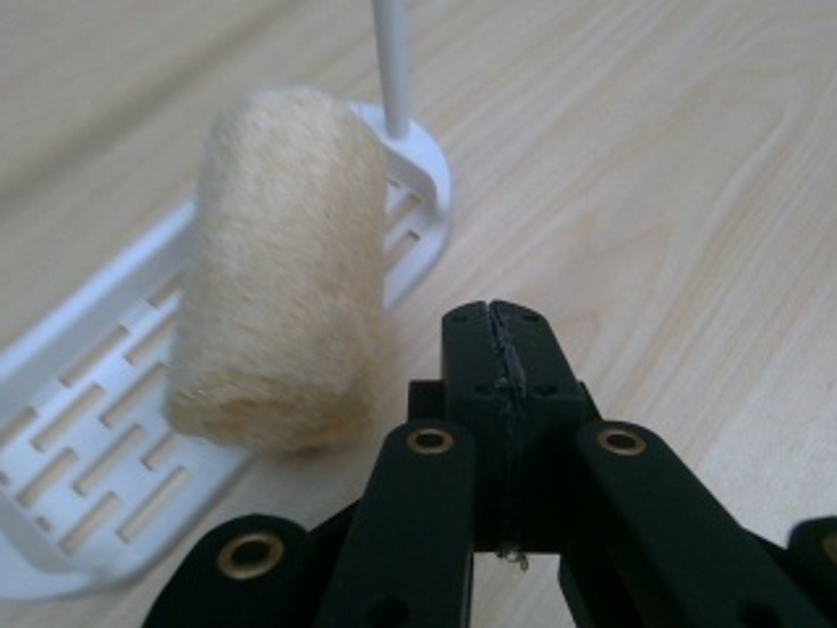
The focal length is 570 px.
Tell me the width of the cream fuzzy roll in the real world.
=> 0.04 metres.
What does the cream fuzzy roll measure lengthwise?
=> 0.09 metres.
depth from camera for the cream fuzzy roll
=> 0.12 metres.
